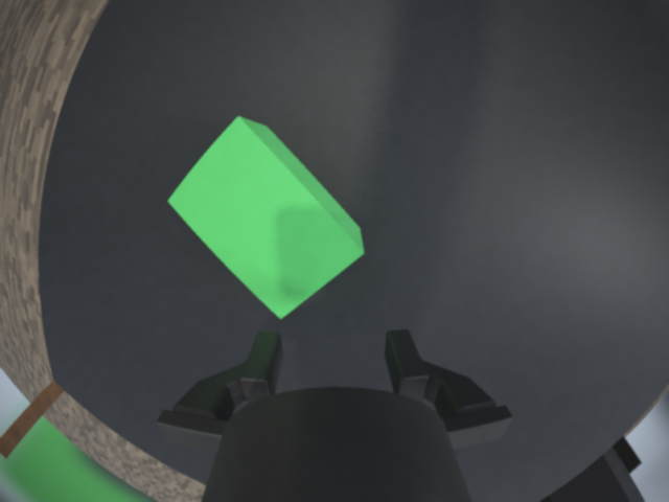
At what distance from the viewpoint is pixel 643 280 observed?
0.16 metres

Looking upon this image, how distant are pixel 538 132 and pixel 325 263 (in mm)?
157

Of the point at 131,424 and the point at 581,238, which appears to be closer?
the point at 581,238

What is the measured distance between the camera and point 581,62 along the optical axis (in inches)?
4.47

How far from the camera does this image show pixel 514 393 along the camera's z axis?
20.6cm

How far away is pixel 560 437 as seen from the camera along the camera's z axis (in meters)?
0.24

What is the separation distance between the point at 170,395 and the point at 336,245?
0.801 ft

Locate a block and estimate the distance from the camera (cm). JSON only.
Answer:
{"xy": [267, 217], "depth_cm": 11.8}

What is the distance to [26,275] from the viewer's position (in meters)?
1.08

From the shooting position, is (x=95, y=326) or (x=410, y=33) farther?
(x=95, y=326)

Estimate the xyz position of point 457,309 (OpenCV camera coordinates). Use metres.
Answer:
(0.084, 0.039, 0.177)

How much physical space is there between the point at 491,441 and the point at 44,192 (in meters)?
0.53

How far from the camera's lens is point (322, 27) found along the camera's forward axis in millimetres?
125

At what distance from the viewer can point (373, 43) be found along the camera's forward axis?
0.13m

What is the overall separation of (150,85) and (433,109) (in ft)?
0.59

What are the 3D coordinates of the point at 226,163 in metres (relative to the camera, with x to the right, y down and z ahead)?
(-0.046, -0.037, 0.111)

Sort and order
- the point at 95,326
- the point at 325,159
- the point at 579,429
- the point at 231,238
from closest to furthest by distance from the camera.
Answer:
1. the point at 231,238
2. the point at 325,159
3. the point at 95,326
4. the point at 579,429

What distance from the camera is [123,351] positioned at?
0.690 feet
